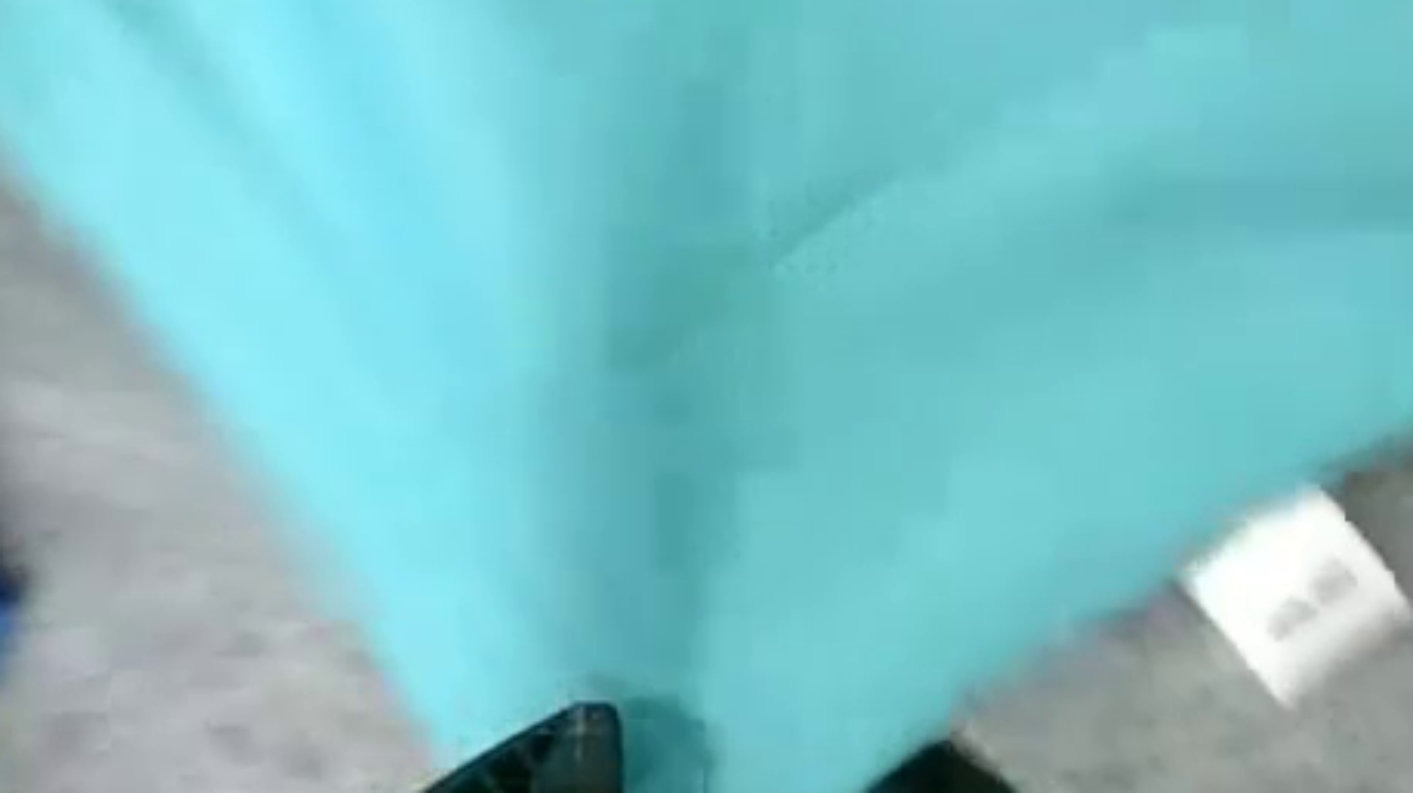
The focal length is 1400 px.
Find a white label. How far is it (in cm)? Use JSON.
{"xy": [1297, 597], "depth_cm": 13.2}
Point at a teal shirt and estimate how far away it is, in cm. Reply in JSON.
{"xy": [893, 245], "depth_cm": 12.4}
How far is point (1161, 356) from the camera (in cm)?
12.2
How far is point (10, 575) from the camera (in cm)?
15.1
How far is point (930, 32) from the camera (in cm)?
11.9
